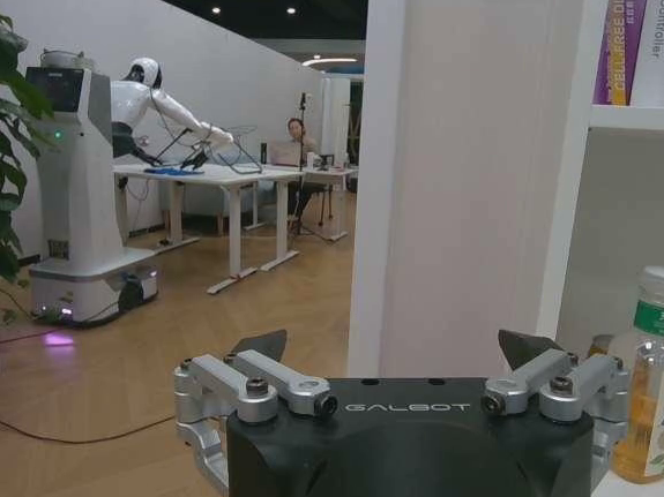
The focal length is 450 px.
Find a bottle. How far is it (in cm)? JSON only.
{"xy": [651, 349], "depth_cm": 41.1}
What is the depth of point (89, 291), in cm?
222.9
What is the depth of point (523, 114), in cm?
61.7
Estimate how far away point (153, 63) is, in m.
2.679
